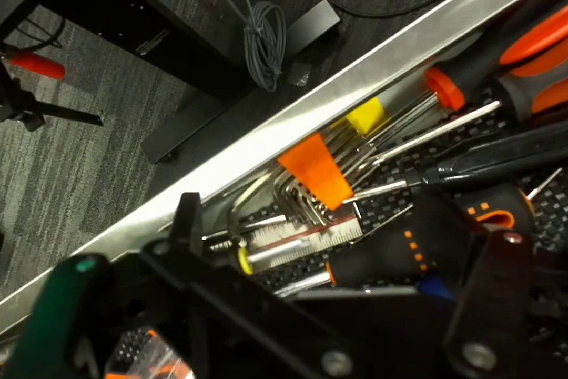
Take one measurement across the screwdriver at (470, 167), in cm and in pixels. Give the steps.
Real size ≈ 3.1 cm
Endpoints: (464, 140), (475, 187)
Size in the image = sqrt((475 - 464)^2 + (187 - 140)^2) = 48 px
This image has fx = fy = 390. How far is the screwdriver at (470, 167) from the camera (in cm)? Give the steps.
Depth = focal length * real size / size in the image = 390 * 3.1 / 48 = 25.2 cm
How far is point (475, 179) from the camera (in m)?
0.24
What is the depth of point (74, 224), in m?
1.23
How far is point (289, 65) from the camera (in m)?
1.02
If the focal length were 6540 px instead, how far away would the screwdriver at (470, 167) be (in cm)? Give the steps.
Depth = focal length * real size / size in the image = 6540 * 3.1 / 48 = 422.4 cm
